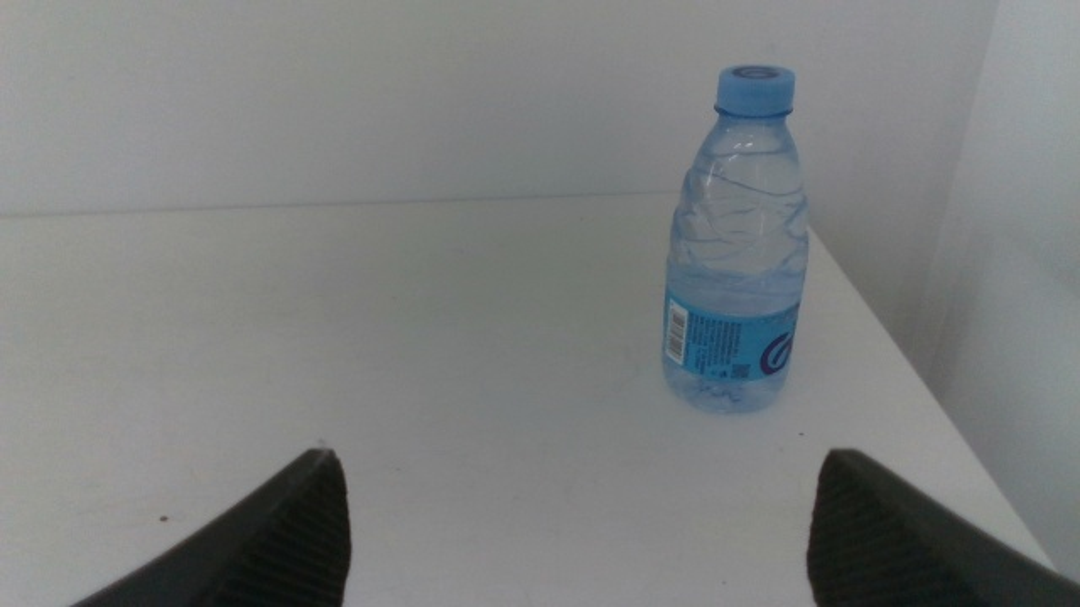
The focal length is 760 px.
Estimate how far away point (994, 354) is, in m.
0.570
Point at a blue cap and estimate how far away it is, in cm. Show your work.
Pixel: (755, 90)
Opposite edges: (718, 91), (793, 91)
Span in the image = 793 - 718 = 75 px
Real span ≈ 3.0 cm
Distance = focal length · real span / span in the image = 760 · 3.0 / 75 = 30.4 cm
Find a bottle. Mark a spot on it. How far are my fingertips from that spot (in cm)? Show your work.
Where the fingertips would meet: pixel (575, 512), depth ≈ 11.9 cm
Bottle: pixel (739, 245), depth ≈ 34.4 cm
Forward = object depth - fingertip depth = 34.4 - 11.9 = 22.5 cm
Right of the fingertips ≈ 8.8 cm
Down from the fingertips ≈ -6.0 cm
Total distance = √(forward² + right² + down²) = √(22.5² + 8.8² + (-6.0)²) = 24.9 cm
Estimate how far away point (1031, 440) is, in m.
0.525
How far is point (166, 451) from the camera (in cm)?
38.2
